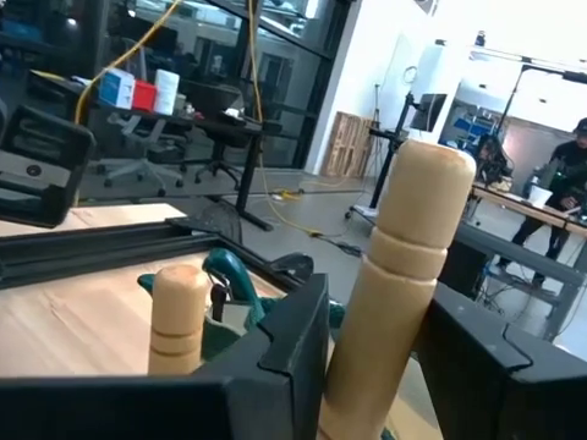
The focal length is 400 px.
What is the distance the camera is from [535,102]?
3396 millimetres

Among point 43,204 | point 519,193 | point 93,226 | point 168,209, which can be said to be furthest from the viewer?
point 519,193

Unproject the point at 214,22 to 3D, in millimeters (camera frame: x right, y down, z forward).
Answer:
(-746, -1904, 3897)

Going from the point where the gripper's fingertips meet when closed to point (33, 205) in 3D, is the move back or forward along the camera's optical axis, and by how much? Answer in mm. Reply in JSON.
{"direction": "forward", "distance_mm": 111}

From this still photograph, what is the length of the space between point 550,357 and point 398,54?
5.96 m

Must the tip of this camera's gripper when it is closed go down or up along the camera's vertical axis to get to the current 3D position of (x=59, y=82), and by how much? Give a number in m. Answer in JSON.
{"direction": "up", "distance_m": 0.743}

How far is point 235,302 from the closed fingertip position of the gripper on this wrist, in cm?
9.8

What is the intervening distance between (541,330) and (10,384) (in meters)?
3.26

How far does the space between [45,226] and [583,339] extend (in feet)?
11.27

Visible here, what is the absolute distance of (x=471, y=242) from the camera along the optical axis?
8.505 ft

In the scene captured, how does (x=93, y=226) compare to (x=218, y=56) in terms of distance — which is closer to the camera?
(x=93, y=226)

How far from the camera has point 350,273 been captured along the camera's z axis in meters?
2.88

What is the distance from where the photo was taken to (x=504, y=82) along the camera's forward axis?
449.1 centimetres

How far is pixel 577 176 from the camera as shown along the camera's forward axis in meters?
2.75

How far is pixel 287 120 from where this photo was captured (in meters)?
5.26

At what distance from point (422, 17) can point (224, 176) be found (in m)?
3.45

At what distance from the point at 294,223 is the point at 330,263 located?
717 mm

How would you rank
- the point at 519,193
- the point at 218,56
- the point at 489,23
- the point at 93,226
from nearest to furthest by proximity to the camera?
the point at 93,226 → the point at 519,193 → the point at 218,56 → the point at 489,23

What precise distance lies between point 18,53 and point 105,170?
36.93 inches

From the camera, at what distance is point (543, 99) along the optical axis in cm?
334.9

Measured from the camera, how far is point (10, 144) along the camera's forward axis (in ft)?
0.68

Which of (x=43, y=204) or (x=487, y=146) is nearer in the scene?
(x=43, y=204)

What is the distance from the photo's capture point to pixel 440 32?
4.97 m

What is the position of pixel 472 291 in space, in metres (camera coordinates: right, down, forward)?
(1.236, 0.493, 2.603)

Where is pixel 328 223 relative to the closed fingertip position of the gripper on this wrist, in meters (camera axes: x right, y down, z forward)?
(0.324, 0.010, 3.692)

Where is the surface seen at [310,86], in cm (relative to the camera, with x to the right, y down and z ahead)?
(23.9, -181.6, 536.6)

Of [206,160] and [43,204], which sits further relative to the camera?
[206,160]
